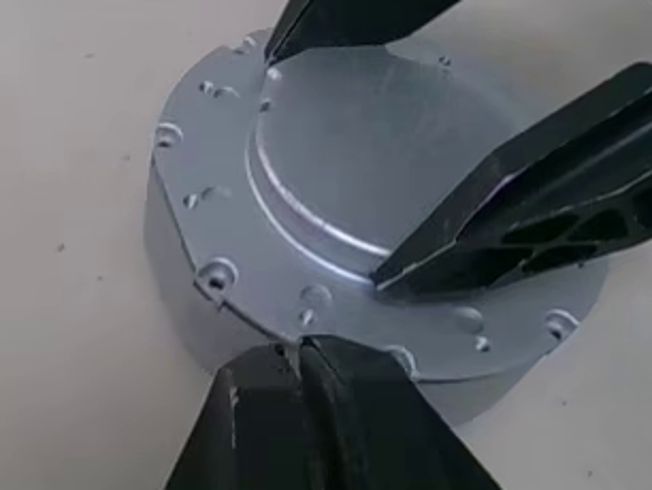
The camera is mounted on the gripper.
Q1. From where this photo was taken, how far away is the spot at pixel 290,271?
A1. 5.7 inches

Q2. Guess how far the motor housing @ 373,235 is from the lens.
A2. 5.8 inches

Q3. Is the spot at pixel 420,150 less than 10 inches from the camera?
A3. yes

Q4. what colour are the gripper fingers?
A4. The gripper fingers are black.

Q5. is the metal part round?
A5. Yes, it's a round part.

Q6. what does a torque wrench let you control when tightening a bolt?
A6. The tightening torque

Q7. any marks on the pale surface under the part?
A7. Small dark specks

